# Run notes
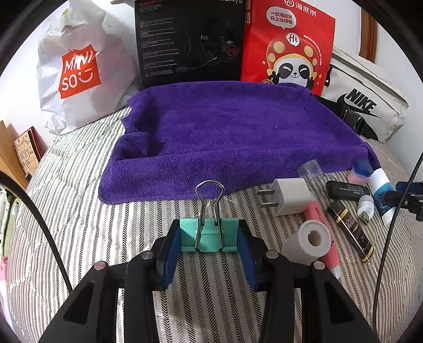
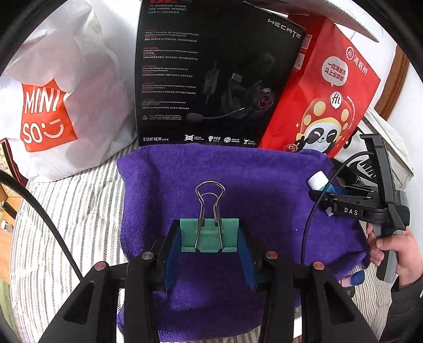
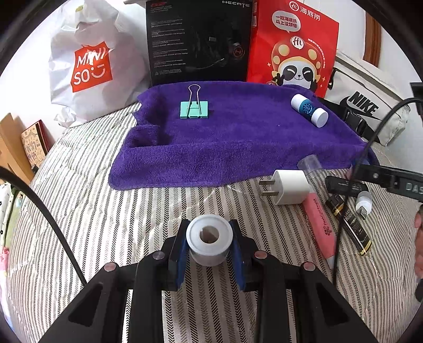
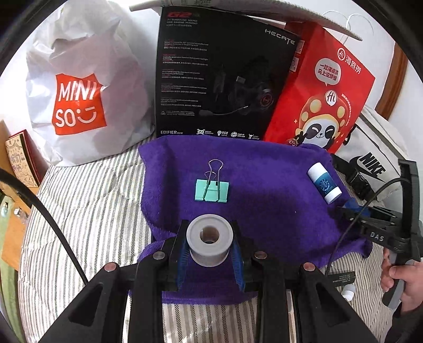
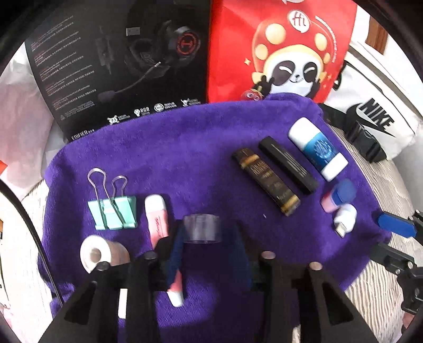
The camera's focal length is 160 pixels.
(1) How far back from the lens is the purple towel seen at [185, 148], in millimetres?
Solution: 166 mm, roughly.
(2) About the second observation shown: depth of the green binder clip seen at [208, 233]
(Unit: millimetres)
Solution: Somewhere near 110 mm.
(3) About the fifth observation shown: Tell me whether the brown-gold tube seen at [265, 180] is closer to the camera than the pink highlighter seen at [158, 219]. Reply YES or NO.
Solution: NO
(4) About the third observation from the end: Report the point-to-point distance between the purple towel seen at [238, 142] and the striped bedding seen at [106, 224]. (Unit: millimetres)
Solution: They're about 142 mm apart.
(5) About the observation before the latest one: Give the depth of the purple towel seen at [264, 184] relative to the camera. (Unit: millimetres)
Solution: That's 243 mm.
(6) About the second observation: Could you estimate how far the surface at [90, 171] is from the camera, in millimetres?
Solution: 195 mm, roughly.
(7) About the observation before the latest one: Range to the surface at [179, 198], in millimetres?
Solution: It's roughly 205 mm from the lens.
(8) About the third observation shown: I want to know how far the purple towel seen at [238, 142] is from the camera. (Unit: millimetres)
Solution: Estimated at 137 mm.
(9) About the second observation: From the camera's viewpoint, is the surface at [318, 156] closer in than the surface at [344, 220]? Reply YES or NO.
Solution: NO
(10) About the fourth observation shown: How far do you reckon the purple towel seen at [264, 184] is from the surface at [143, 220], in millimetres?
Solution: 184 mm or so.
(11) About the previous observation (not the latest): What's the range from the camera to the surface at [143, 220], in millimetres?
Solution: Its depth is about 184 mm.
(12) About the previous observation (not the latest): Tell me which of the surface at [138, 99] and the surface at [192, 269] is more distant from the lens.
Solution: The surface at [138, 99], I'd say.
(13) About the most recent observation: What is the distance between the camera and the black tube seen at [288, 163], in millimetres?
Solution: The camera is 151 mm from the black tube seen at [288, 163].
